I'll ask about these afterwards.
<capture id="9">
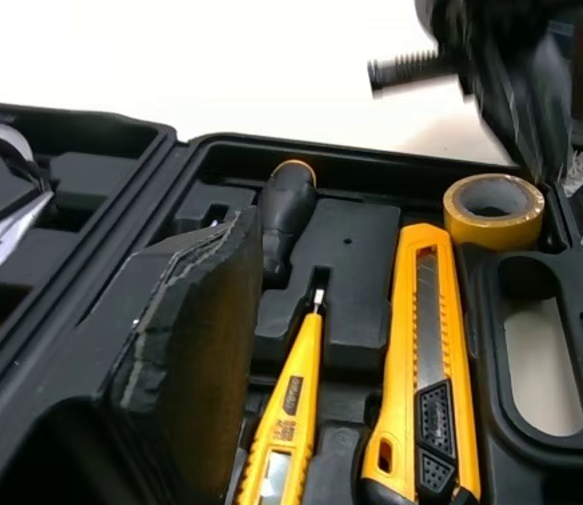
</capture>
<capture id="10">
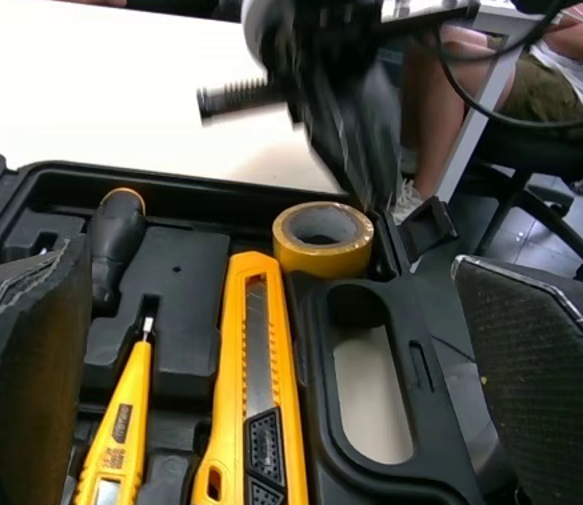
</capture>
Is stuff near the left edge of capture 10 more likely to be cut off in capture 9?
no
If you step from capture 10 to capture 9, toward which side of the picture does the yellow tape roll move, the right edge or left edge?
right edge
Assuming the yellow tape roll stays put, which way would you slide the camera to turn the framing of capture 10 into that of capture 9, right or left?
left
